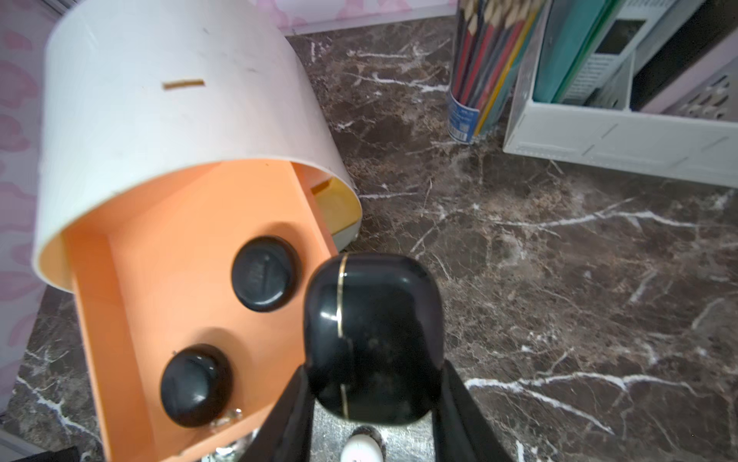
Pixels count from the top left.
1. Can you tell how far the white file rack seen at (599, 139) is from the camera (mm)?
275 mm.
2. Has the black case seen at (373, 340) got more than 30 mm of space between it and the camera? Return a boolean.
True
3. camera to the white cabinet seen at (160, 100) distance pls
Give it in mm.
149 mm.
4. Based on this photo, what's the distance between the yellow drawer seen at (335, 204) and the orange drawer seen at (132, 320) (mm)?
187 mm.
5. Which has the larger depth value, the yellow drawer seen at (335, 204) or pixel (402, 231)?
Pixel (402, 231).
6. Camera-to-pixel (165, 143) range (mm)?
139 mm.
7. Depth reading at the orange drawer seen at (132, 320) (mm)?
209 mm.
